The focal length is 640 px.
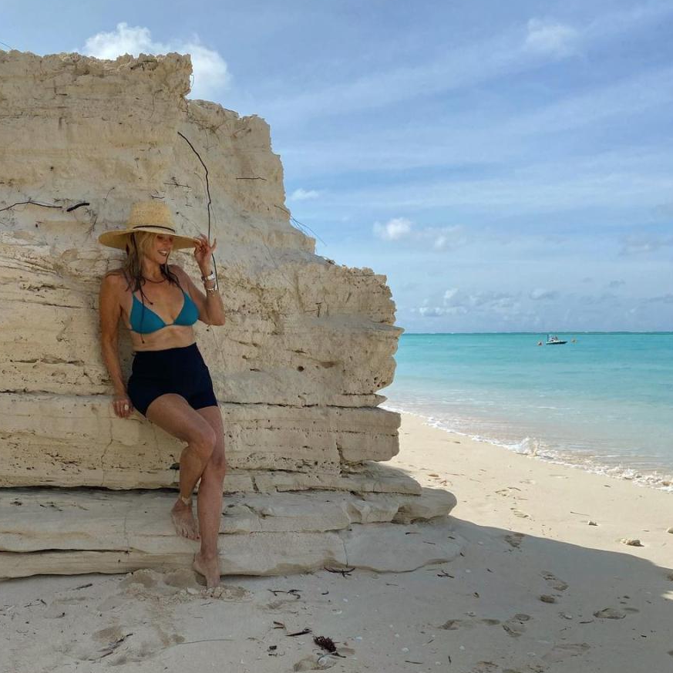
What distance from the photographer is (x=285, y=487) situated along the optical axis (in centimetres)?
435

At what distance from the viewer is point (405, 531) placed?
14.6 ft

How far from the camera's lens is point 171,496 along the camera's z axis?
13.4 ft

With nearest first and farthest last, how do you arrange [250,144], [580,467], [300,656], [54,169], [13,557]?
1. [300,656]
2. [13,557]
3. [54,169]
4. [250,144]
5. [580,467]

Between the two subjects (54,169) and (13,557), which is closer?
(13,557)

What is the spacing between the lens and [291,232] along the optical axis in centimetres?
502

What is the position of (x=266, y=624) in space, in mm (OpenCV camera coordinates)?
(-359, 1474, 3245)

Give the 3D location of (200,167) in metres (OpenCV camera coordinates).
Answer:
(-1.01, -1.26, 4.78)

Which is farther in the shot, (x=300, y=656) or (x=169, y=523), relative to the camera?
(x=169, y=523)

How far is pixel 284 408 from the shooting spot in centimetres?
441

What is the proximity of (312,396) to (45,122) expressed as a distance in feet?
8.45

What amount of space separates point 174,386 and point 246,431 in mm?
696

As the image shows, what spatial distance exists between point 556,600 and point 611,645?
573 millimetres

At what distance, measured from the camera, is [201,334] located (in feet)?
14.0

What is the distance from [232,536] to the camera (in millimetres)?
3860

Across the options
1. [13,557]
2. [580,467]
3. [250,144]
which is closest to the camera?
[13,557]

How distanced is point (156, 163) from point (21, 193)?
0.90 meters

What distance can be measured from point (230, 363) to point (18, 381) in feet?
4.32

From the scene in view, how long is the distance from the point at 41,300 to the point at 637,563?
178 inches

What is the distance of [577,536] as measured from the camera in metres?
5.36

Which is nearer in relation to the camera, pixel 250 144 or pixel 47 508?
pixel 47 508

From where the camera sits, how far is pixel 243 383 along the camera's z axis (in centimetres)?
434

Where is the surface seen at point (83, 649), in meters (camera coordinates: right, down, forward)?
(-1.16, 1.44, 2.92)
